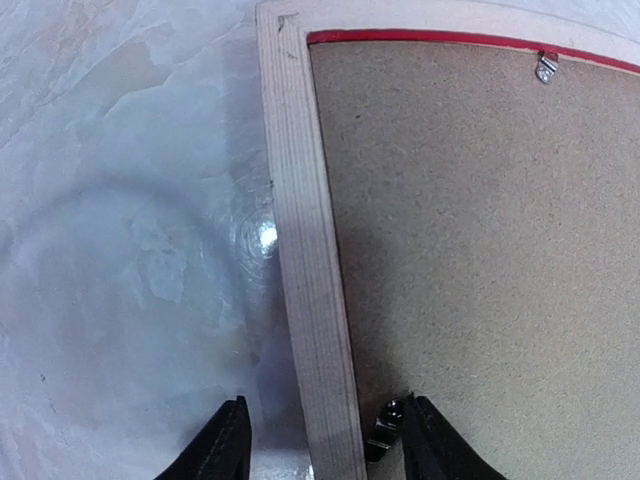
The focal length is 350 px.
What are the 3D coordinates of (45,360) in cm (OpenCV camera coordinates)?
(-10.4, 4.5, 10.0)

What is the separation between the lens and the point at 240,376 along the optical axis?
0.105 meters

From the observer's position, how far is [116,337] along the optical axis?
0.338ft

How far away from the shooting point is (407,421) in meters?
0.089

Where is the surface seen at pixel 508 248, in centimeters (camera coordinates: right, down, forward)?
(6.1, 0.2, 10.4)

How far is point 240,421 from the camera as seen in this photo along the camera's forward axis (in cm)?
8.5

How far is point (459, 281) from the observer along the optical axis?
4.06 inches

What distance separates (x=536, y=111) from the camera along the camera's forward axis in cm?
10.9

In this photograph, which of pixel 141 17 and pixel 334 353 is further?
pixel 141 17

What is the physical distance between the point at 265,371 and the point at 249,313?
0.019 m

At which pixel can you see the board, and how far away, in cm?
[480, 251], 10.4 cm

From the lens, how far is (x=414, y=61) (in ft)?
0.350

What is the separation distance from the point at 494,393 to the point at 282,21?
139 mm

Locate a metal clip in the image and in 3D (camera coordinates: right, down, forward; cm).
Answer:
(385, 429), at (2.0, 5.9, 9.8)

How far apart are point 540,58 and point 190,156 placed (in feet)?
0.456

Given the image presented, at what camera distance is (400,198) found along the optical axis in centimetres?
10.3

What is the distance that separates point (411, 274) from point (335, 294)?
0.084 feet
